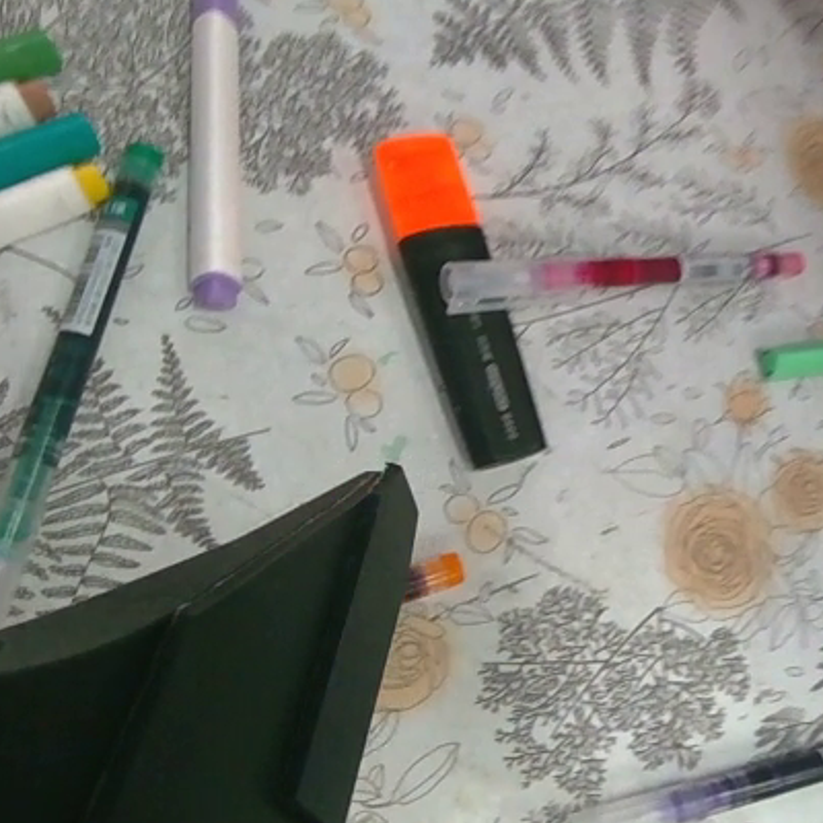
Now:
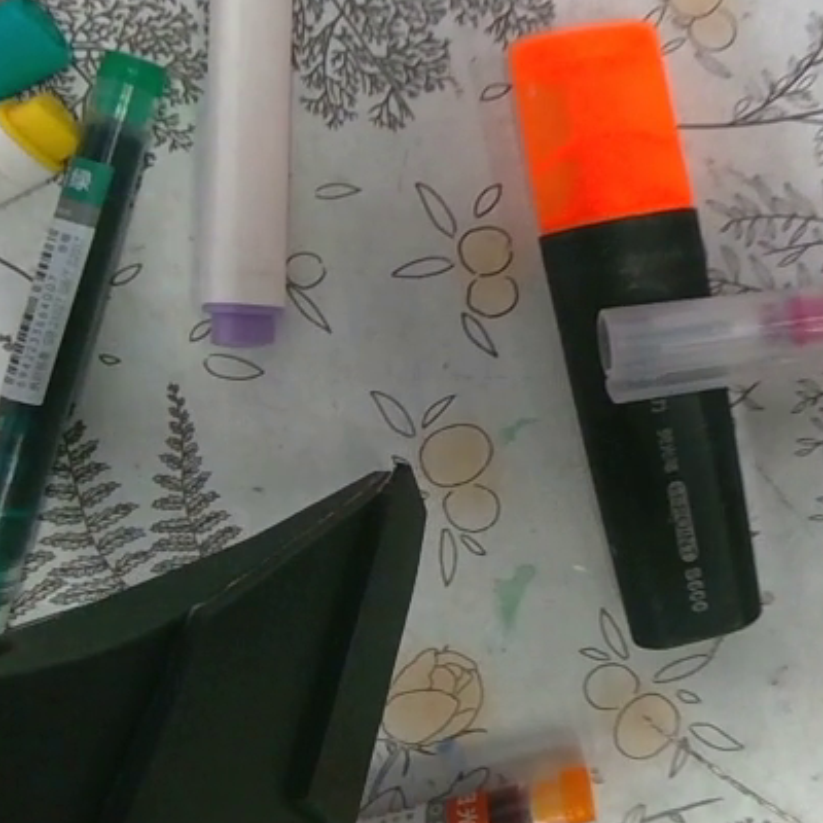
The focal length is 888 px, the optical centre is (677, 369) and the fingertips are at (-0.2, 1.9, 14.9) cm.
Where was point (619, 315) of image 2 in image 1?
[451, 267]
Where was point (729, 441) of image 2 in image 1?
[517, 354]
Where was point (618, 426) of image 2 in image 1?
[450, 342]
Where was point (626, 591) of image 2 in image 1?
[467, 436]
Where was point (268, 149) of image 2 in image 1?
[234, 195]
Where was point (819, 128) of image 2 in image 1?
[541, 199]
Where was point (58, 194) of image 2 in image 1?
[94, 222]
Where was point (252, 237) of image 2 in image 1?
[228, 240]
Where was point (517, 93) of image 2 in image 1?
[372, 175]
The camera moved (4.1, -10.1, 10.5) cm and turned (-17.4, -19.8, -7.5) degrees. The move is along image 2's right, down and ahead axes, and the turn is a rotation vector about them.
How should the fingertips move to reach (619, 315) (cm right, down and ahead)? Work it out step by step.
Same point in image 1: (451, 267)
Lens distortion: small
With the camera's turn undone = (451, 267) rotated by (17.4, 19.8, 7.5) degrees = (793, -32)
Disparity in y = -32 - 315 = -347 px
Pixels from centre = -32 - 369 = -401 px
Depth = (focal length * move down - pixels from centre * move ahead) / disparity = (888 * (-10.1) - (-401) * 10.5) / (-347) = (-8968.8 - (-4210.5)) / (-347) = -4758.3 / (-347) = 13.7 cm
Right of the camera = (x - centre x) * depth / focal length = (619 - 677) * 13.7 / 888 = -0.9 cm
Down from the camera = (y - centre y) * depth / focal length = (315 - 369) * 13.7 / 888 = -0.8 cm
From the fingertips = (right, down, depth) - fingertips = (-0.9, -0.8, 13.7) - (-0.2, 1.9, 14.9) = (-0.7, -2.7, -1.2) cm
Between the fingers? no
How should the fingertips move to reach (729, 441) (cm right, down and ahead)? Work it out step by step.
Same point in image 1: (517, 354)
Lens distortion: small
With the camera's turn undone = (517, 354) rotated by (17.4, 19.8, 7.5) degrees = (851, 71)
Disparity in y = 71 - 441 = -370 px
Pixels from centre = 71 - 369 = -298 px
Depth = (focal length * move down - pixels from centre * move ahead) / disparity = (888 * (-10.1) - (-298) * 10.5) / (-370) = (-8968.8 - (-3129)) / (-370) = -5839.8 / (-370) = 15.8 cm
Right of the camera = (x - centre x) * depth / focal length = (729 - 677) * 15.8 / 888 = 0.9 cm
Down from the camera = (y - centre y) * depth / focal length = (441 - 369) * 15.8 / 888 = 1.3 cm
From the fingertips = (right, down, depth) - fingertips = (0.9, 1.3, 15.8) - (-0.2, 1.9, 14.9) = (1.1, -0.6, 0.9) cm
Between the fingers? maybe
